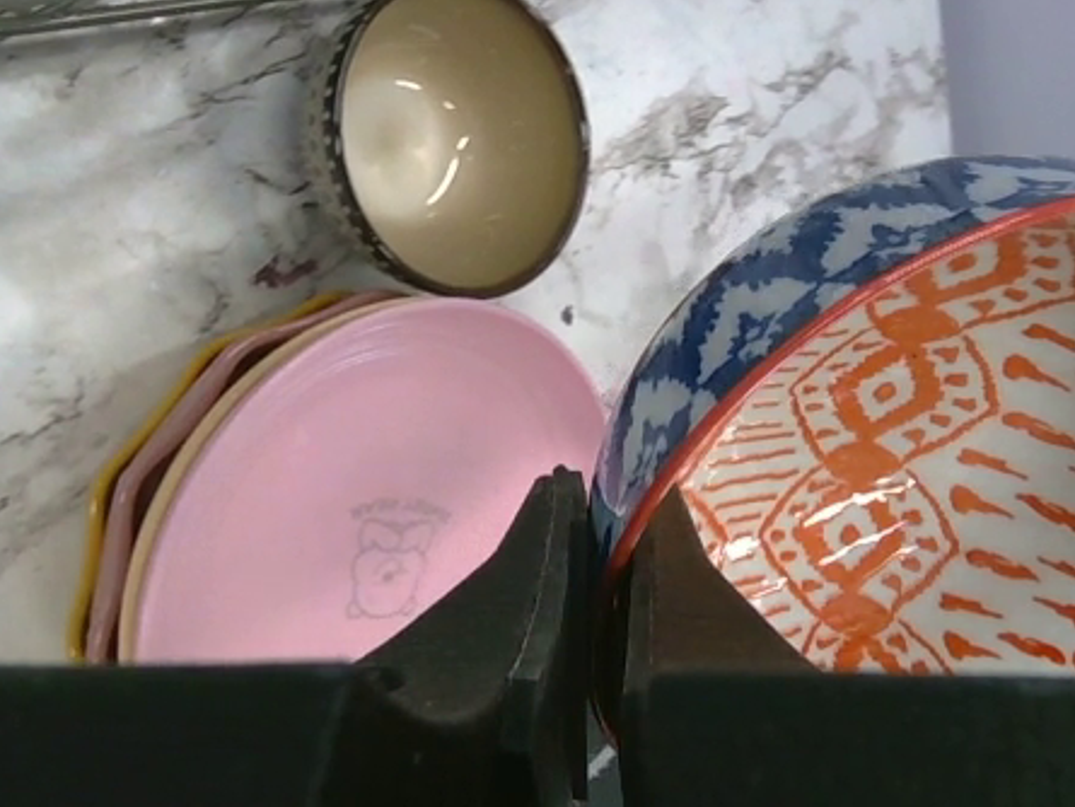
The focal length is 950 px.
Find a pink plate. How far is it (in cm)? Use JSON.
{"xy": [368, 477], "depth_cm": 32.5}
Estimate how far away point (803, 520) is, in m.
0.183
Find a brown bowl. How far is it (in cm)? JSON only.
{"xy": [448, 138], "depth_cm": 37.8}
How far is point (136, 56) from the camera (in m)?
0.299
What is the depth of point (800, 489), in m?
0.181
